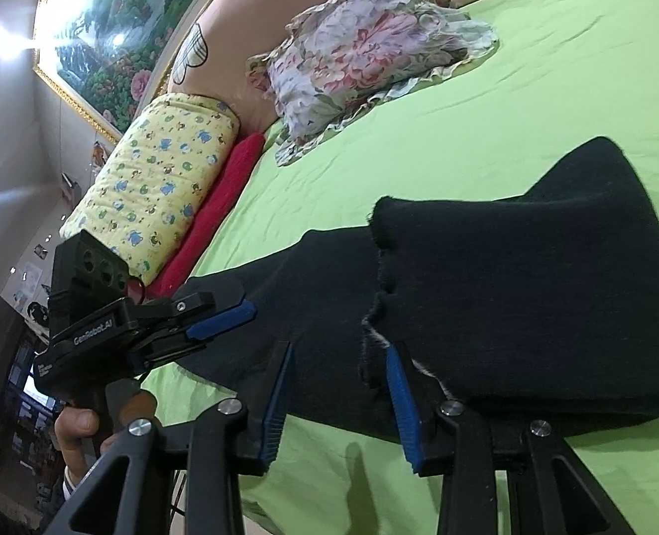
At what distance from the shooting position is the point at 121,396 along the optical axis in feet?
0.510

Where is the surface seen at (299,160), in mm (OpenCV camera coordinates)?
(-55, -195, 533)

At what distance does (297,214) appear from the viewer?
16.21 inches

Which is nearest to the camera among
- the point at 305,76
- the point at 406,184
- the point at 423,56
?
the point at 406,184

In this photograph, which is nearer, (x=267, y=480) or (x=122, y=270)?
(x=267, y=480)

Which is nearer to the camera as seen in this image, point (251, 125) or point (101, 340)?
point (101, 340)

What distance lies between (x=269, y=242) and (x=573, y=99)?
0.401m

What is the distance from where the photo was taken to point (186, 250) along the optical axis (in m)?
0.616

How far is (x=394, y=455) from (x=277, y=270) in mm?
208

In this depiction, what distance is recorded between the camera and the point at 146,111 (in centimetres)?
69.9

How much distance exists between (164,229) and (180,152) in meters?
0.213

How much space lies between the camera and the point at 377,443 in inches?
5.95

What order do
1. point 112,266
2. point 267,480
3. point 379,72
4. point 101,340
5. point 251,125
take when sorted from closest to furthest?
point 101,340 < point 267,480 < point 112,266 < point 379,72 < point 251,125

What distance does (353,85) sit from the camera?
435mm

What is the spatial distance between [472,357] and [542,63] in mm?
334

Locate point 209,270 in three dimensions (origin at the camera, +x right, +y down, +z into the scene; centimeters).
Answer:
(-21.9, 0.6, 53.0)

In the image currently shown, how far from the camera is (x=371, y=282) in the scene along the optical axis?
0.213 metres

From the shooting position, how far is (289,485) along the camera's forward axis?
0.169m

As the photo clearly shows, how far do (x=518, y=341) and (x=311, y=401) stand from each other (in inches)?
5.73

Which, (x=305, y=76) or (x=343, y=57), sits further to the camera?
(x=305, y=76)

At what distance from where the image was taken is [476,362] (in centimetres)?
10.8

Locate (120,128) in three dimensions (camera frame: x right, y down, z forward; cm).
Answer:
(-108.6, -71.6, 119.3)

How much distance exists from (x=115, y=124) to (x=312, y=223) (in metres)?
1.522
